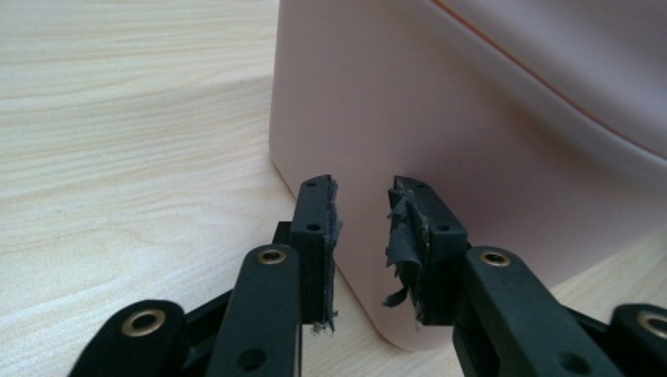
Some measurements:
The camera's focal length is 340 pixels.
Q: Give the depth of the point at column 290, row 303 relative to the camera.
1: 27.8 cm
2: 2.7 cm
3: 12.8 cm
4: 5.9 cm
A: 4
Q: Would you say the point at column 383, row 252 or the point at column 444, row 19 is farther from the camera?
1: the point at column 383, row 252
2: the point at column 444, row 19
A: 1
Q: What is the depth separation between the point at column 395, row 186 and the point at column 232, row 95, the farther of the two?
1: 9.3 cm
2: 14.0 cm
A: 2
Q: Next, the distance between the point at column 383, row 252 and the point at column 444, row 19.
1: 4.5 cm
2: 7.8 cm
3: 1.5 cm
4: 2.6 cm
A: 2
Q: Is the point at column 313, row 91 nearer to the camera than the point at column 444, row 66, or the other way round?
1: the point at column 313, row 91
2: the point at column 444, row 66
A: 2
